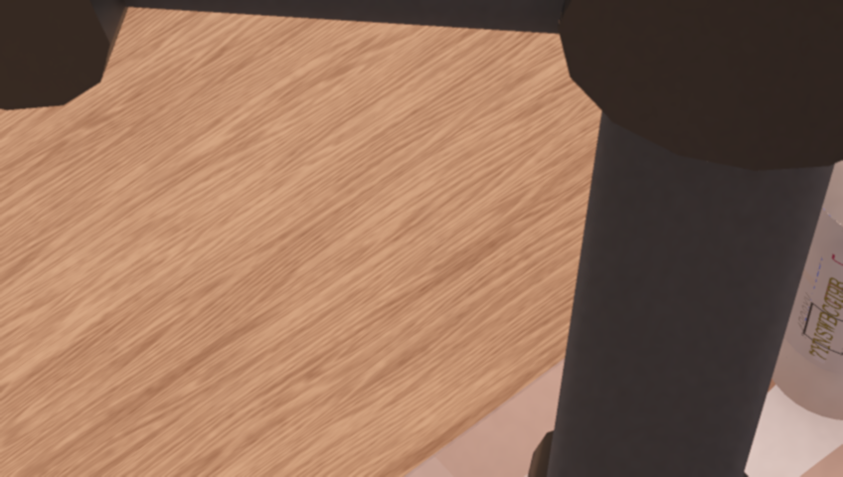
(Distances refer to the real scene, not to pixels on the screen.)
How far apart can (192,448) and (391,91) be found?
35.4cm

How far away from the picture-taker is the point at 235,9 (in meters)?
0.71

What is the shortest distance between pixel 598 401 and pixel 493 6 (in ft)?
0.69

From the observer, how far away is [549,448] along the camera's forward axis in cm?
102.7

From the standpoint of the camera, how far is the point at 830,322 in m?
1.10

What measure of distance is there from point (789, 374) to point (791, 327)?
0.114 feet

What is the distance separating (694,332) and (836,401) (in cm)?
38.8

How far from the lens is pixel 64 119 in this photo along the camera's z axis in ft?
6.69

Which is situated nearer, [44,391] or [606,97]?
[606,97]

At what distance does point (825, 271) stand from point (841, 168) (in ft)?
0.24

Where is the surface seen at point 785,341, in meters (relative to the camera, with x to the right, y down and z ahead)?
(0.163, 0.046, 1.143)

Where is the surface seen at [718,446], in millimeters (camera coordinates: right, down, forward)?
(99, 69, 852)

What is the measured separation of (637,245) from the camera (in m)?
0.75

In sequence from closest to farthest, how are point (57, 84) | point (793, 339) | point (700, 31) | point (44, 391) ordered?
point (700, 31), point (57, 84), point (793, 339), point (44, 391)

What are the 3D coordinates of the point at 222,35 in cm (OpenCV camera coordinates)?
(-16.3, -16.6, 208.4)

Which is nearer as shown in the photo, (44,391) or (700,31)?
(700,31)

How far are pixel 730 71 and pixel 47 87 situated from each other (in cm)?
21.2

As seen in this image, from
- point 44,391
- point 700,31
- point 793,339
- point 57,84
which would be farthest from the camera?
point 44,391

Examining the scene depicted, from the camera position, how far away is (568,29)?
0.64 m

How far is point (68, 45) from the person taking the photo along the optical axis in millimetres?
722

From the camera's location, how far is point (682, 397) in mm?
816

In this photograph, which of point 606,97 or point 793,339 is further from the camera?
point 793,339

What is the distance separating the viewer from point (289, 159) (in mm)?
2020
